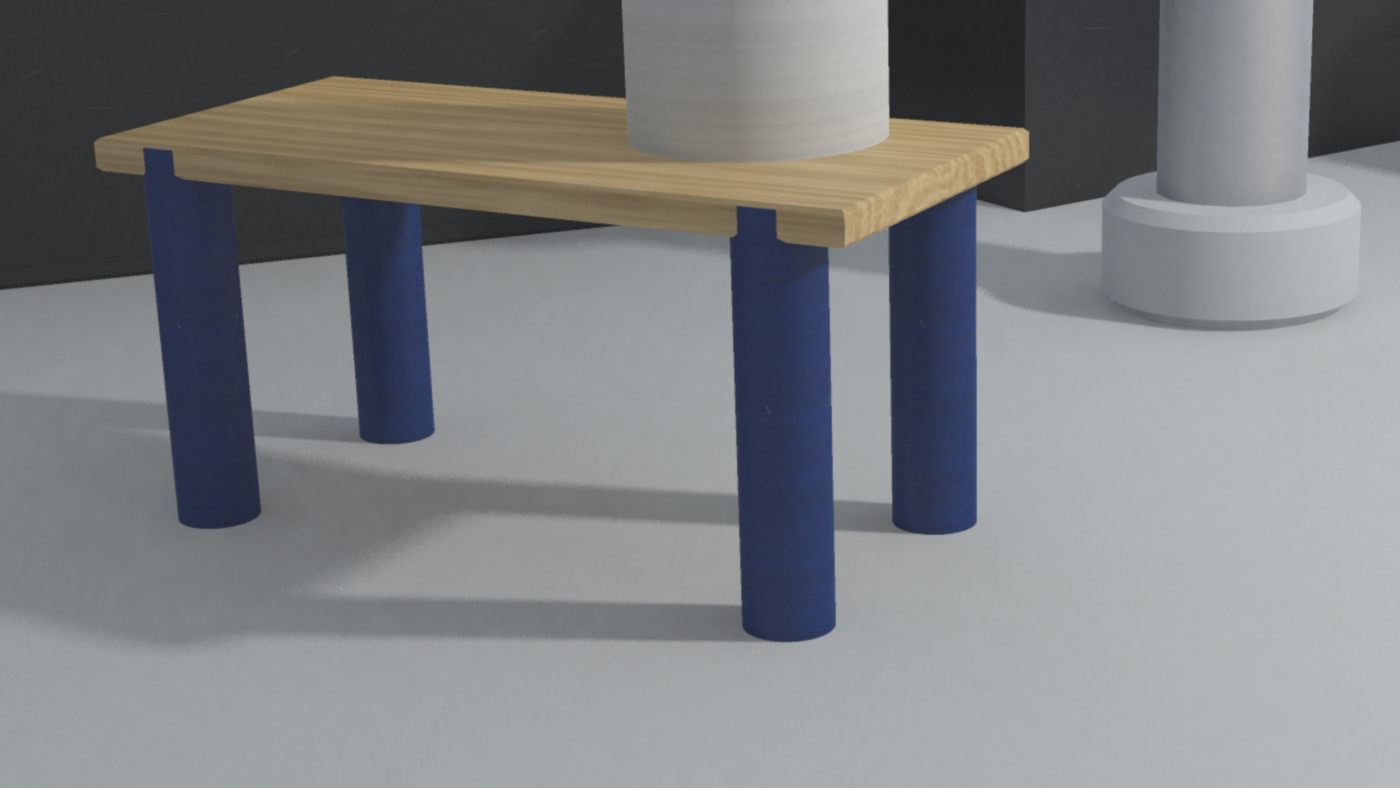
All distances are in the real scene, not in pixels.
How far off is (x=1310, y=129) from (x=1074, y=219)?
5.44 inches

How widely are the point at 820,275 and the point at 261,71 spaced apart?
38.1 centimetres

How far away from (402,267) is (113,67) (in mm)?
216

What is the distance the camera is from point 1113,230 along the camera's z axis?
2.526ft

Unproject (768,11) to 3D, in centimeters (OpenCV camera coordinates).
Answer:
(1.5, -8.2, 53.8)

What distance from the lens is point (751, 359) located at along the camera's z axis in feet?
1.706

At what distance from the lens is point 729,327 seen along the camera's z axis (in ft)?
2.547

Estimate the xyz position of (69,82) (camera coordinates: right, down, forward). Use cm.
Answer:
(-20.8, -10.3, 82.8)

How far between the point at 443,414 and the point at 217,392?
104 mm

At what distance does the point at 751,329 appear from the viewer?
0.518 metres

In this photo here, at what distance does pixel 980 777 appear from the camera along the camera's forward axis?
471mm

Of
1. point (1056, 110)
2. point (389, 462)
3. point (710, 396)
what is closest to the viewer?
point (389, 462)

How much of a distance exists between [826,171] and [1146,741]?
139mm

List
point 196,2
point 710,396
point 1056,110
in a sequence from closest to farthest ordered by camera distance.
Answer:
point 710,396 < point 196,2 < point 1056,110

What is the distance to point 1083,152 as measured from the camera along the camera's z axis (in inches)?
36.16

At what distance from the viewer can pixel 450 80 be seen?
0.867 metres

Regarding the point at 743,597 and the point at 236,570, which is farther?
the point at 236,570

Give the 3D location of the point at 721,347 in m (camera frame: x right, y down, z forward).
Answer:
(0.006, -0.014, 0.755)

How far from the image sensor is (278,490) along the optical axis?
2.110 feet

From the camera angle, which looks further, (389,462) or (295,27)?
(295,27)

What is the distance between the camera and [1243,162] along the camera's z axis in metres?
0.751

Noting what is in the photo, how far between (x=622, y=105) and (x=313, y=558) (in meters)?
0.134

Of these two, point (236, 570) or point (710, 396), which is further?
point (710, 396)
